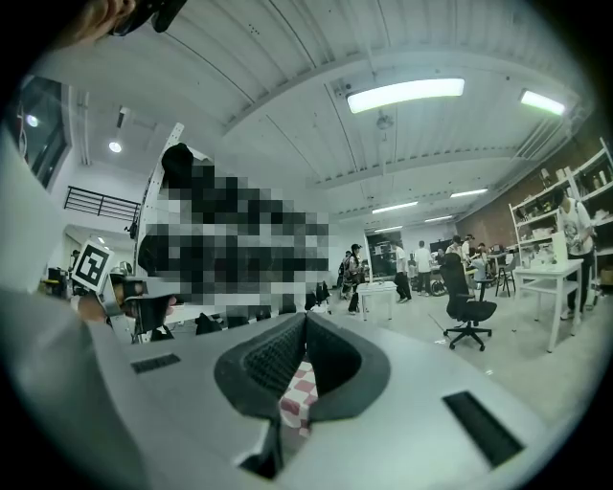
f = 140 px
(1) Report the depth value at the surface at (351,176). (Unit: centimeters)
Solution: 254
(2) How far is the surface at (336,145) from where the picture was taken (centimeters)?
Solution: 189
(3) In terms of depth, which comes first from the camera: the surface at (202,321) or the surface at (296,178)?
Solution: surface at (202,321)
(4) What depth would a depth sensor at the camera report for the surface at (401,172) (centimeters)?
Solution: 221
(5) The surface at (351,176) and the surface at (401,172): distance (centimeters)?
Solution: 96
(6) Estimate the distance from the camera to the surface at (259,175). (Unit: centimeters)
Solution: 240
(7) Tell me the distance from the camera to the surface at (274,110). (Unit: centimeters)
Solution: 125
